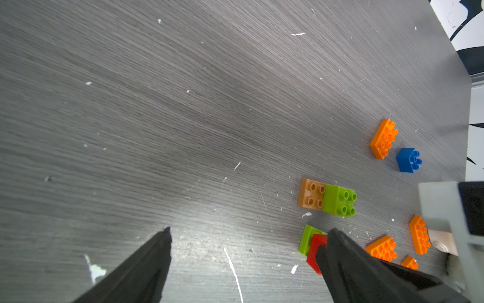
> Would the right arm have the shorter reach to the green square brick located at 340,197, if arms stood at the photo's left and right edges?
yes
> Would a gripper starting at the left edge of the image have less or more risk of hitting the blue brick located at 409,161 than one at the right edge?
less
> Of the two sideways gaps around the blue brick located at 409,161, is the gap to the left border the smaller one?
no
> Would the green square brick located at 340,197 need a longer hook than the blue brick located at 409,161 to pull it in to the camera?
no
